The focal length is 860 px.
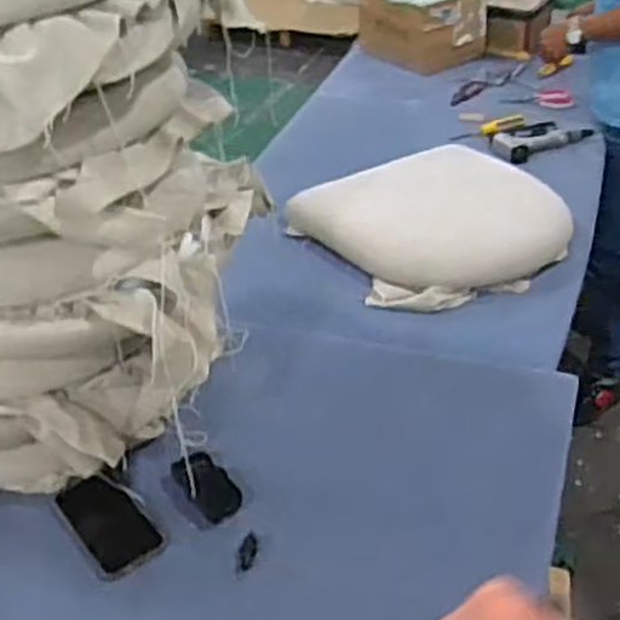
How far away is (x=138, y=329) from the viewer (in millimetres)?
996

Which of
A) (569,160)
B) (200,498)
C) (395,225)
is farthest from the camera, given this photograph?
(569,160)

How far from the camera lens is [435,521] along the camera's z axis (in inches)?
40.23

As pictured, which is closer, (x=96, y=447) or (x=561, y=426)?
(x=96, y=447)

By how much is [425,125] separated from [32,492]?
52.76 inches

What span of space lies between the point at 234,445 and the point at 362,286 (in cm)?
49.1

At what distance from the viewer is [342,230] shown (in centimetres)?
156.9

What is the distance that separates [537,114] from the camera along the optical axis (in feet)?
7.012

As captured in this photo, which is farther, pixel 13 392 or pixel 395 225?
pixel 395 225

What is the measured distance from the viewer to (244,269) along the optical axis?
5.243 ft

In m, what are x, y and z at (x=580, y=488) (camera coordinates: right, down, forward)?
(0.657, 0.434, 2.045)

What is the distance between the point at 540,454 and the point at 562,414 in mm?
106

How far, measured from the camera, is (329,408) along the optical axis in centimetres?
119.7

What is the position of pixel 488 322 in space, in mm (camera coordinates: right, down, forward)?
(294, 21, 1393)

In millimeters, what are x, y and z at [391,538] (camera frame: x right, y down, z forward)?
(97, 269, 1014)

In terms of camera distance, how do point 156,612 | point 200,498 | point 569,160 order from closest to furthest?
point 156,612 → point 200,498 → point 569,160

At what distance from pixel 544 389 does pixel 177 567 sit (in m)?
0.554

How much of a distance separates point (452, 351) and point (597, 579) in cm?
94.1

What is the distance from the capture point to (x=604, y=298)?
86.82 inches

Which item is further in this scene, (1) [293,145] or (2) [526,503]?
(1) [293,145]

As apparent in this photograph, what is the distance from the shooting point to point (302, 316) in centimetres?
146.7

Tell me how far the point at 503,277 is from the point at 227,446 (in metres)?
0.620

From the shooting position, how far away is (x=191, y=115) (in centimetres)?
108.1
